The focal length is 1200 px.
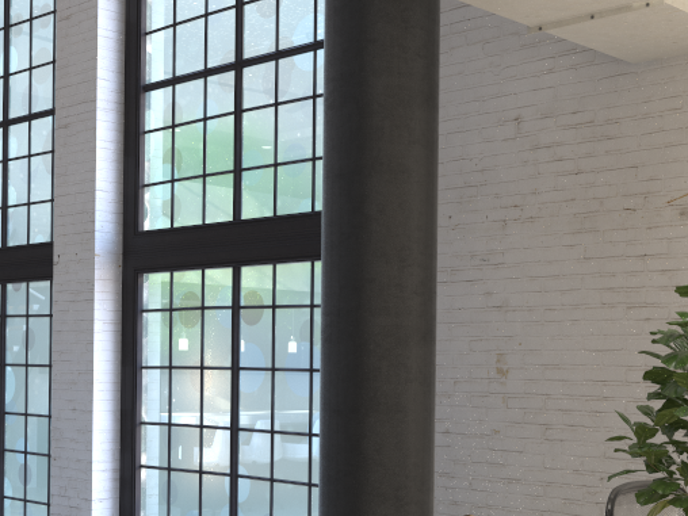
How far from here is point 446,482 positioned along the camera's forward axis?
6633 millimetres

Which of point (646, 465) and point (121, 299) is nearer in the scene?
point (646, 465)

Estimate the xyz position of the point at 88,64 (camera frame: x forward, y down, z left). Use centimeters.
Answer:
(919, -147, 194)

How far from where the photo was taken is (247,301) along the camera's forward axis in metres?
8.29

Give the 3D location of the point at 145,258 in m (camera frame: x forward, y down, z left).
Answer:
(8.99, 0.00, 1.49)

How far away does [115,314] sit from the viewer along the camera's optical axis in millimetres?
9097

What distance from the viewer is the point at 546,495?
6200mm

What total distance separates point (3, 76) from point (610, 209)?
6.34 m

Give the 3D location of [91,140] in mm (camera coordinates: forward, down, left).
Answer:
(9110, -892, 1916)

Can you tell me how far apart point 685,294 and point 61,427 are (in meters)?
6.73

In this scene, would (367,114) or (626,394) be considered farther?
(626,394)

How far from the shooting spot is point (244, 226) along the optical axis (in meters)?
8.27

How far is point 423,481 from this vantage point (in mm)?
5292

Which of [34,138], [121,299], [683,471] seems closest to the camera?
[683,471]

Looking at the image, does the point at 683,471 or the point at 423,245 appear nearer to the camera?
the point at 683,471

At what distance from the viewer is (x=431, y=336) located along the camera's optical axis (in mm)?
5393

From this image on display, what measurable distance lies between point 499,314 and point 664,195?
3.57 ft

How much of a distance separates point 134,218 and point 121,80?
1.08 m

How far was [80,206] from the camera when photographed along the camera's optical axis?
915 cm

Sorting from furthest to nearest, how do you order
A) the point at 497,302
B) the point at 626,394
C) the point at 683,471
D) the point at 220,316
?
the point at 220,316, the point at 497,302, the point at 626,394, the point at 683,471

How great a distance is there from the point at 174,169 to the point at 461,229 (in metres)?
2.96

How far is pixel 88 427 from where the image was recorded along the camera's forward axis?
8.91 meters

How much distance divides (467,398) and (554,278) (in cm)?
83
